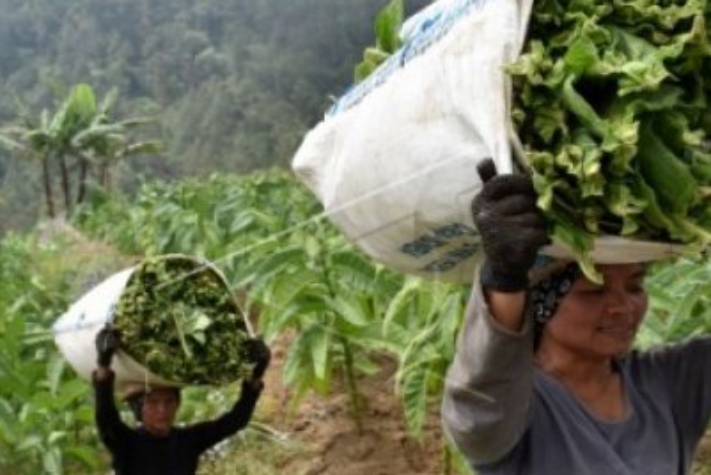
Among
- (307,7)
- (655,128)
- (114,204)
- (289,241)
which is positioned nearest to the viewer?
(655,128)

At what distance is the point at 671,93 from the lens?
1.70m

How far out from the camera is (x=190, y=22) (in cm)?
6841

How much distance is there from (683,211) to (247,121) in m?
39.0

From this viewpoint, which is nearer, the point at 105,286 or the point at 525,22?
the point at 525,22

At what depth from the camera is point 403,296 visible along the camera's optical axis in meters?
4.84

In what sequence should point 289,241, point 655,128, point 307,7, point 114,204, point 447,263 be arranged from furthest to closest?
point 307,7 → point 114,204 → point 289,241 → point 447,263 → point 655,128

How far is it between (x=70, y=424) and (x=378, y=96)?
5087 millimetres

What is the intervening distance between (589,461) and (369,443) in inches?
150

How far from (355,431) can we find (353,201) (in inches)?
157

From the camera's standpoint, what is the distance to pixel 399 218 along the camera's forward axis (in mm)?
1924

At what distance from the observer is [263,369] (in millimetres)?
4239

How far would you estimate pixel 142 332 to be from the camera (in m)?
4.01

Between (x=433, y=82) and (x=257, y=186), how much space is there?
10928 mm

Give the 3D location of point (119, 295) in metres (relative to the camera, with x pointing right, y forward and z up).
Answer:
(-0.80, 4.09, -0.19)

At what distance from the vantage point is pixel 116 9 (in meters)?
71.4

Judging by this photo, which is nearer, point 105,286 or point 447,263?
point 447,263

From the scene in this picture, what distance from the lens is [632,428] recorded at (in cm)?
216

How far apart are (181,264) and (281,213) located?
5.87 m

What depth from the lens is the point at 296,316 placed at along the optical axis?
532 centimetres

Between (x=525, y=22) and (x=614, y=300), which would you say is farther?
(x=614, y=300)

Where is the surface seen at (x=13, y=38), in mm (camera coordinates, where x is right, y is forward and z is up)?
(-20608, 73435, 12002)

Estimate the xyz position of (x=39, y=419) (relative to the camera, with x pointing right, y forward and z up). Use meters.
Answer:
(-1.71, 6.53, -0.98)
